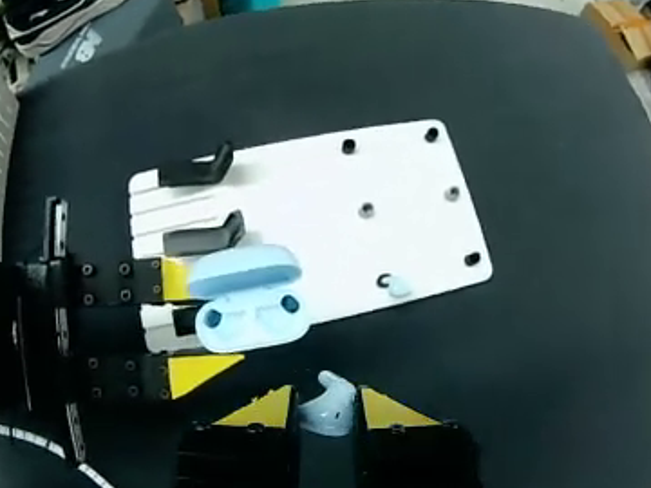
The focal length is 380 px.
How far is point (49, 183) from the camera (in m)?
0.31
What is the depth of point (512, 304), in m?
0.31
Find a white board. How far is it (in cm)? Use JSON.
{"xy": [302, 190], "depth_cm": 31.8}
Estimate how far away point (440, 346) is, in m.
0.30
